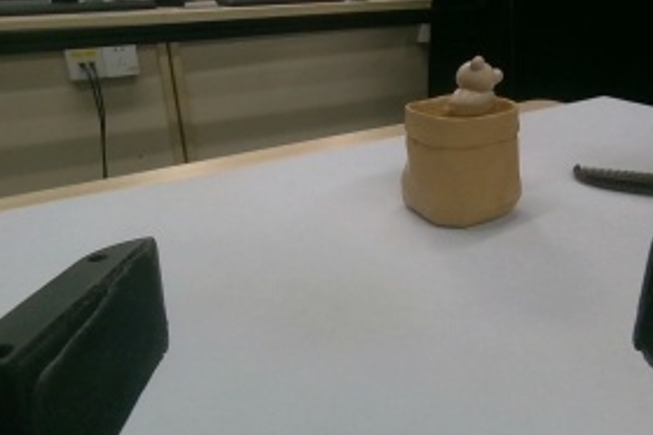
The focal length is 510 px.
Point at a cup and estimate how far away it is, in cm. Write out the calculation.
Location: (462, 160)
Endpoints: (408, 161), (518, 161)
Size in the image = 518 - 408 = 110 px
Actual size ≈ 7.6 cm
Depth = focal length × actual size / size in the image = 510 × 7.6 / 110 = 35.2 cm
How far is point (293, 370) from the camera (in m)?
0.230
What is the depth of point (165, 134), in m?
1.492
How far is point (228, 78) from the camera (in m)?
1.506
